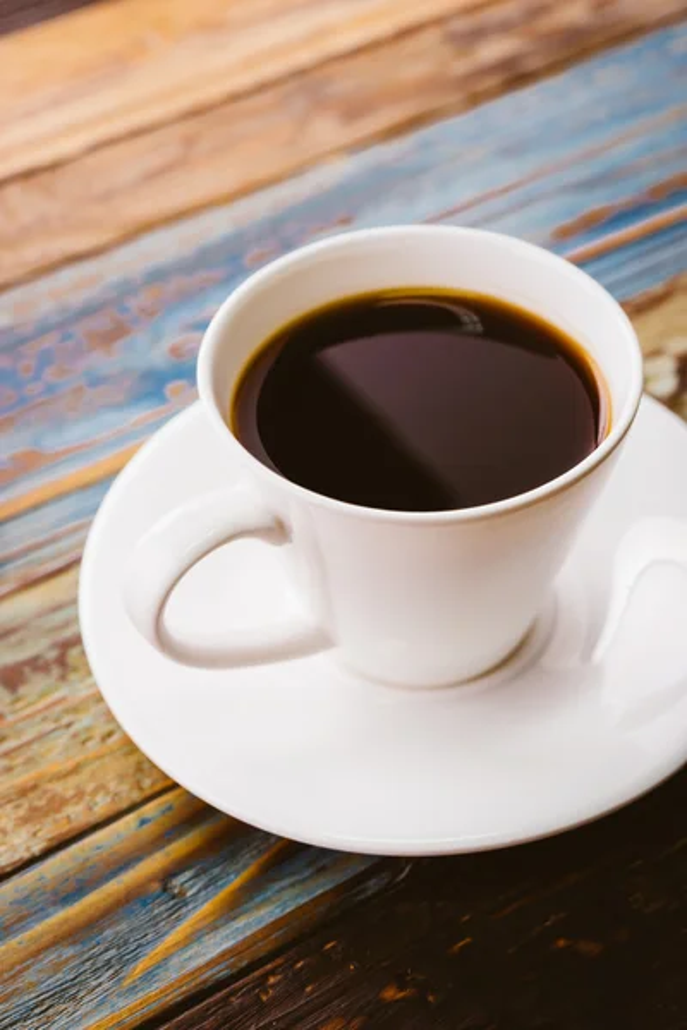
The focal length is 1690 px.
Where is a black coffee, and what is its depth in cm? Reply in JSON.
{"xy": [419, 402], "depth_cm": 34.8}
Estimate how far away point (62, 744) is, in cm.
35.2
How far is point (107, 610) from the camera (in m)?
0.349
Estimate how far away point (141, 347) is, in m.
0.426
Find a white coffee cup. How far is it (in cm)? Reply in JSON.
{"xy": [389, 555], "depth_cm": 29.8}
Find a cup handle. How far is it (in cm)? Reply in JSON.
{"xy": [184, 555], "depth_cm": 30.1}
